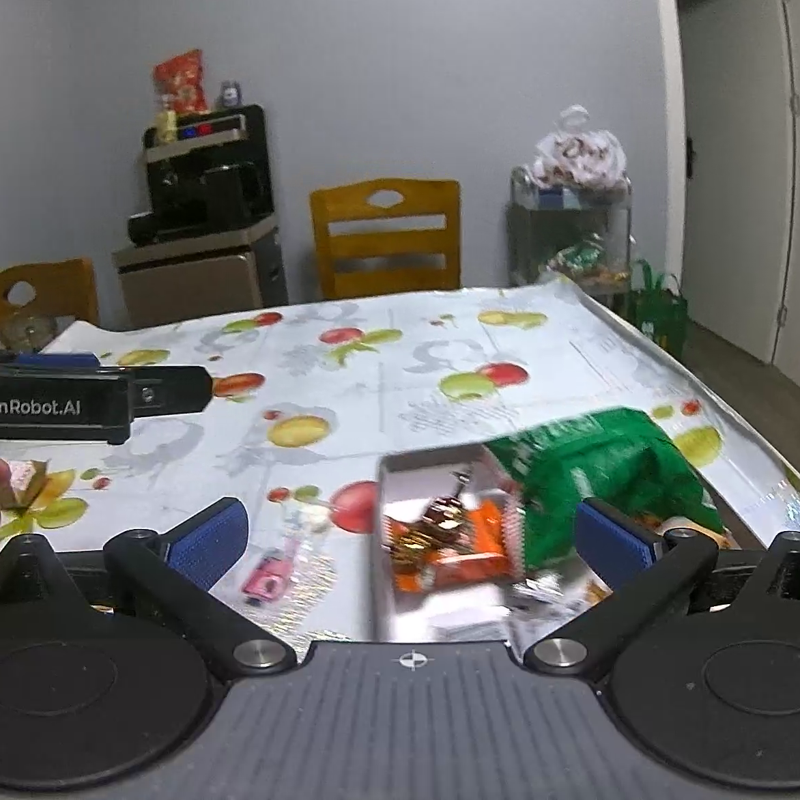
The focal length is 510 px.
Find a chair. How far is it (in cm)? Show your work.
Position in the image: (386, 237)
Endpoints: (315, 243), (461, 229)
Span in the image = sqrt((461 - 315)^2 + (243 - 229)^2) = 147 px
Physical span ≈ 40.7 cm
Depth = focal length * physical span / span in the image = 510 * 40.7 / 147 = 141.2 cm
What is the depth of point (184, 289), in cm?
118.9
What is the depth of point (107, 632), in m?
0.05
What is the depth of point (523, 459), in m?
0.28
